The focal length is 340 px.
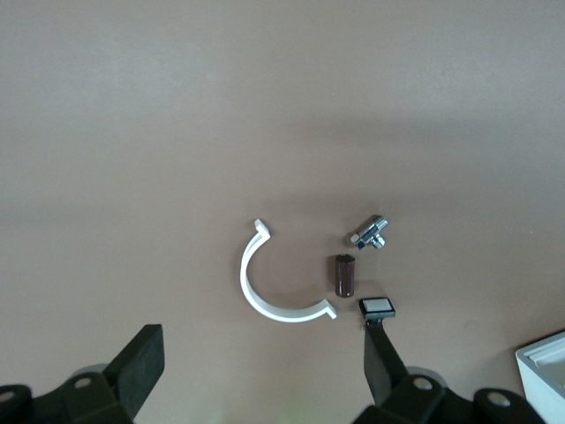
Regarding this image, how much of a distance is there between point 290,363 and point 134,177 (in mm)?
394

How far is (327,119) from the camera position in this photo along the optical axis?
464 mm

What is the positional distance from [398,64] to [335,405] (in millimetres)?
579

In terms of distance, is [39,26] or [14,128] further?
[14,128]

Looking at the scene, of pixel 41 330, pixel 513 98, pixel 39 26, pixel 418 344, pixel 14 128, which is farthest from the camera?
pixel 418 344

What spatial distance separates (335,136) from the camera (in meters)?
0.47

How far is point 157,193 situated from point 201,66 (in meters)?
0.18

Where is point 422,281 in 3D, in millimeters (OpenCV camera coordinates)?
(224, 107, 558)

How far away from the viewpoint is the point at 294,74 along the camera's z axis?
44.2 centimetres

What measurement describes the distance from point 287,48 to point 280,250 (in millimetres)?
279

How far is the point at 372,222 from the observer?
1.671 ft

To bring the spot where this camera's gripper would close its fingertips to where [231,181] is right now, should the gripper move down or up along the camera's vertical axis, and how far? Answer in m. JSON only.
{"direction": "up", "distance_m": 0.110}

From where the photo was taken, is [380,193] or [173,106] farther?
[380,193]

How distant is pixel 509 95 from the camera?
472 mm

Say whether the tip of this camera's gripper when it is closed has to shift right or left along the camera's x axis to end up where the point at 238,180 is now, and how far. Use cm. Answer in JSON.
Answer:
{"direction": "left", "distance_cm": 5.5}

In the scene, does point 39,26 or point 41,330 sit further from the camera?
point 41,330

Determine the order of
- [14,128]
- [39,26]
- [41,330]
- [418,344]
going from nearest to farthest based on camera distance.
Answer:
[39,26] → [14,128] → [41,330] → [418,344]

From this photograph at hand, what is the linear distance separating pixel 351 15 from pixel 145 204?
1.216ft

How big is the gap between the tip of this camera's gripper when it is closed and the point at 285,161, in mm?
343

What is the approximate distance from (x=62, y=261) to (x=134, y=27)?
34.1cm

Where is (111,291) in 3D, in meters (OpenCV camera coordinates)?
(-0.266, 0.116, 0.520)

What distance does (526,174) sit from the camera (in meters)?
0.51

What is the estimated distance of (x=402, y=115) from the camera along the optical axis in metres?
0.47

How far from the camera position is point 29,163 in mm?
452

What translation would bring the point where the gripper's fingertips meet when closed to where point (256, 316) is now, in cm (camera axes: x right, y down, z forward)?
(-3.6, 10.1, 39.0)

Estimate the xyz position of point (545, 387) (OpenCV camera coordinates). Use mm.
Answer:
(416, 274, 544)

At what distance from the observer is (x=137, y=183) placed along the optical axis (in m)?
0.47
